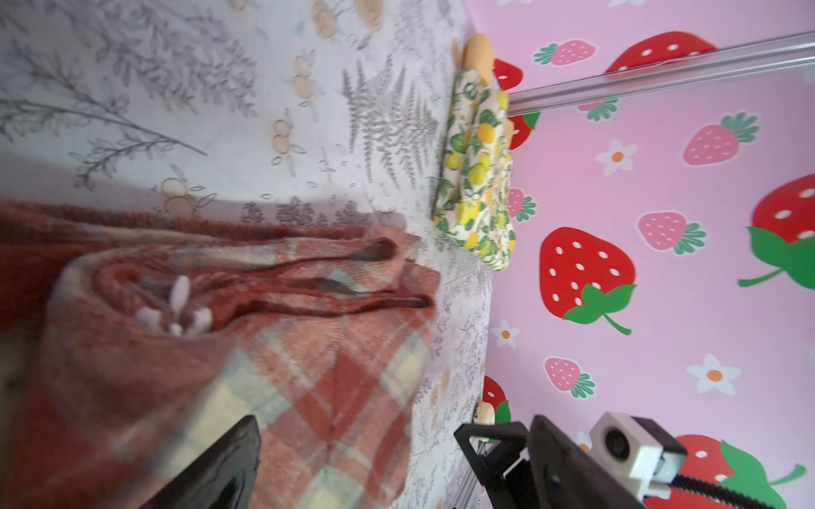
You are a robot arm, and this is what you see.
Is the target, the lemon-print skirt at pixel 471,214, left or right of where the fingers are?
Going by the photo, right.
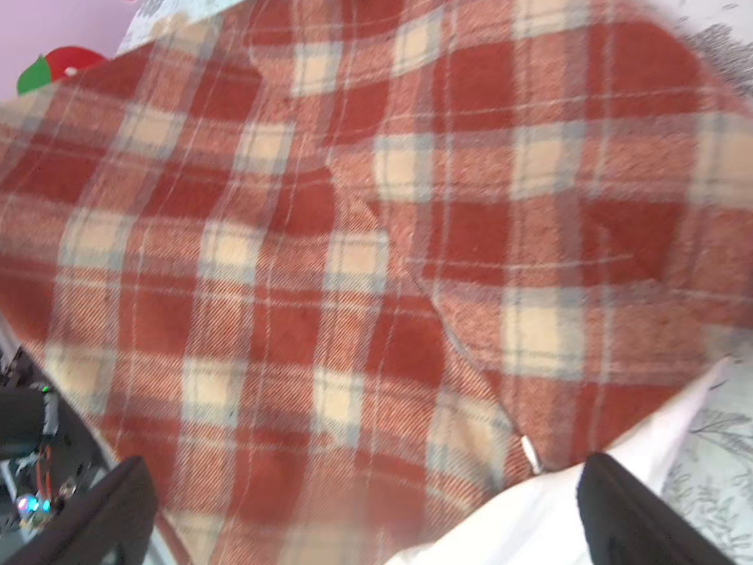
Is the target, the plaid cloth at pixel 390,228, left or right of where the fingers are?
Going by the photo, right.
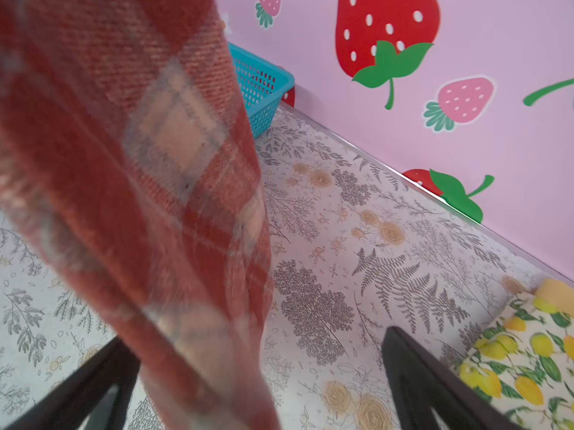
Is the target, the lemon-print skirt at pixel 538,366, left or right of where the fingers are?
Going by the photo, right.
